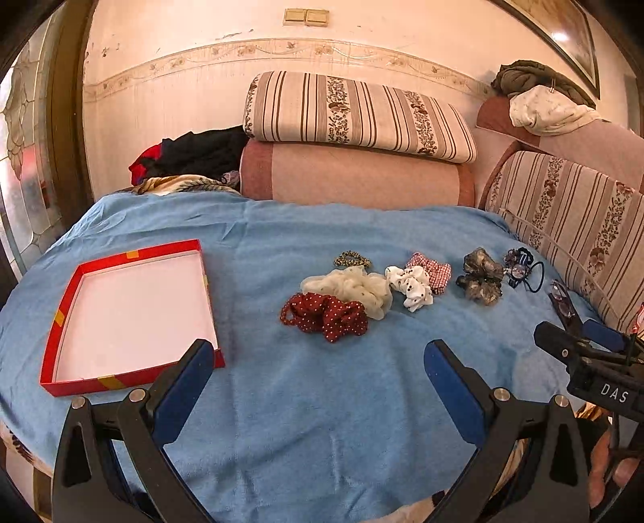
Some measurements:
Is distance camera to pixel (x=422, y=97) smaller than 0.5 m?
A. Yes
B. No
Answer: B. No
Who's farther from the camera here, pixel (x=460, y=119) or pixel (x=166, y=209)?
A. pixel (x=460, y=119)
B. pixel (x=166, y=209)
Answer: A. pixel (x=460, y=119)
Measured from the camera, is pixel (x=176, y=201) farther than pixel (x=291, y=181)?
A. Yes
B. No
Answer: B. No
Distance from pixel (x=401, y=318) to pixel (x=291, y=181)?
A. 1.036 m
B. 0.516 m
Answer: B. 0.516 m
